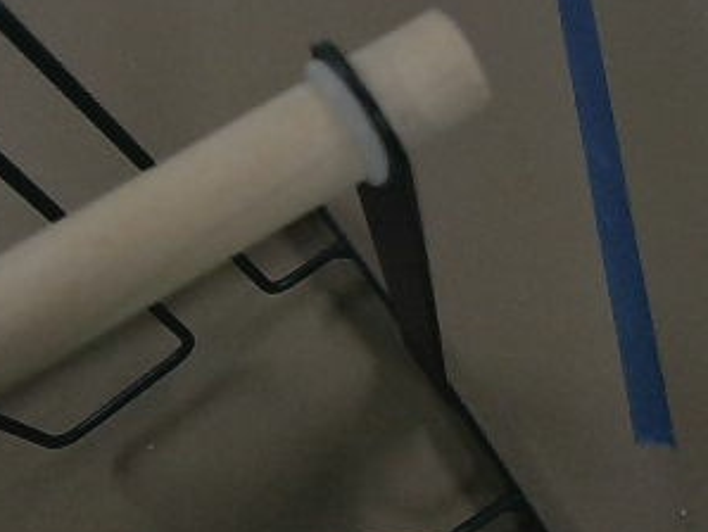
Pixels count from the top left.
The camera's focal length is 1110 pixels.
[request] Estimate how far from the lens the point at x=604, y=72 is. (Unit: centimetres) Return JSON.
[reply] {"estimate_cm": 32.1}
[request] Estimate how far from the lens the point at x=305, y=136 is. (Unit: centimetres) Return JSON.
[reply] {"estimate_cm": 12.9}
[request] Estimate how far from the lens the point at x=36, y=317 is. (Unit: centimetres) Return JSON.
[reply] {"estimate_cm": 12.5}
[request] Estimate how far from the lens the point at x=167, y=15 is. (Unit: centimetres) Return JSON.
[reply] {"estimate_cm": 33.7}
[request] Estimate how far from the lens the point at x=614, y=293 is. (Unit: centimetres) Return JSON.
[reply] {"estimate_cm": 30.2}
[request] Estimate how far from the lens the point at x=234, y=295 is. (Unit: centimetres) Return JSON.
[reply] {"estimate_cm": 30.7}
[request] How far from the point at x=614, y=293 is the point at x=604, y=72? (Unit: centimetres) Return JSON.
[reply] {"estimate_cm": 6.7}
